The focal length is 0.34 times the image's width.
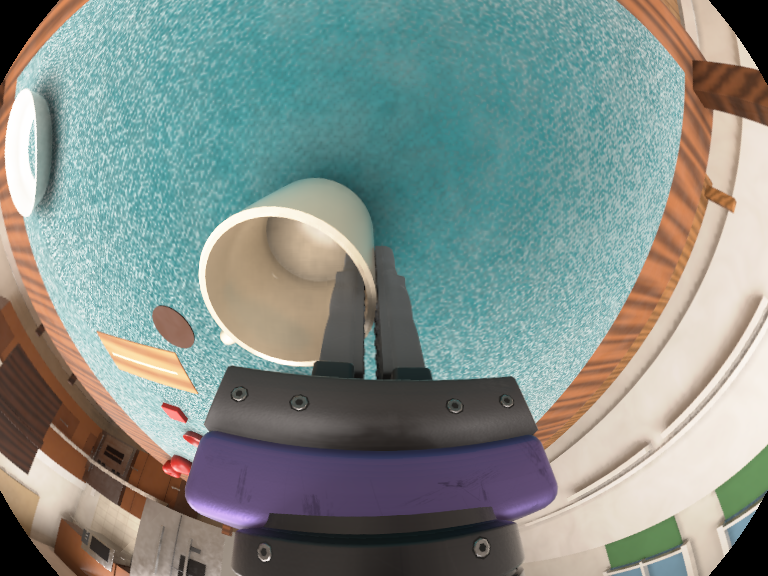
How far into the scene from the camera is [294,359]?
13.8cm

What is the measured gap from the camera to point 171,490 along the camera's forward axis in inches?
60.65

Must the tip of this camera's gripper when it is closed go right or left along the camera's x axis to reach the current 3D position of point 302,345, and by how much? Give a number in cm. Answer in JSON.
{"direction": "left", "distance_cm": 3.9}

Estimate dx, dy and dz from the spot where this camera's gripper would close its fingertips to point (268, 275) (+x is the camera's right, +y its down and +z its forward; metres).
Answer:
(-0.074, 0.011, 0.011)

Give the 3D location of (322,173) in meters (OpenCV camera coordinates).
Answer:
(-0.047, -0.087, 0.182)

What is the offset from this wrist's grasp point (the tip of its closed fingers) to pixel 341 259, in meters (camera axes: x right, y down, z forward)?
(-0.023, -0.002, 0.030)

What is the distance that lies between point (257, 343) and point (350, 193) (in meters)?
0.109

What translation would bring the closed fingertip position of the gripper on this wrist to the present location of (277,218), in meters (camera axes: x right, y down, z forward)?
(-0.069, -0.031, 0.010)

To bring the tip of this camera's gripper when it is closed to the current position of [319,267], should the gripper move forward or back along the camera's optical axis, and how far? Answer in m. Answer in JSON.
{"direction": "forward", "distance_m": 0.033}

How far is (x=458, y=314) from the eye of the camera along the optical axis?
0.859 ft

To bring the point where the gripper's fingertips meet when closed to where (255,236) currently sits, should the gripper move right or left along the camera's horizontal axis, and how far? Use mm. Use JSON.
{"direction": "left", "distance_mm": 79}

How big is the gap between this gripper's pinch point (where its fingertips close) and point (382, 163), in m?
0.075

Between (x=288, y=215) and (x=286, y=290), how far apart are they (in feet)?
0.336

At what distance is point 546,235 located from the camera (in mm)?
217

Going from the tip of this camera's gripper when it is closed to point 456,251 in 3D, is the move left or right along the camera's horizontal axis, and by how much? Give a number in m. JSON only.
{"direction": "right", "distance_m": 0.074}

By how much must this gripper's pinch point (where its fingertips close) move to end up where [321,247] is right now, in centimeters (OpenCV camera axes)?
(-3.7, -1.0, 2.4)

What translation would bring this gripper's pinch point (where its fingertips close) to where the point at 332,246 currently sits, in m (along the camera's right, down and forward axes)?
(-0.029, -0.011, 0.024)

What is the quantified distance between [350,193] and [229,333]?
11.3 cm

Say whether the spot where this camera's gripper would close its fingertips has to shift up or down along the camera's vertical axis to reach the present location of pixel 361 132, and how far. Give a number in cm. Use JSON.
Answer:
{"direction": "up", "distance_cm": 9.3}

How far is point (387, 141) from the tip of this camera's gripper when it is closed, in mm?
89
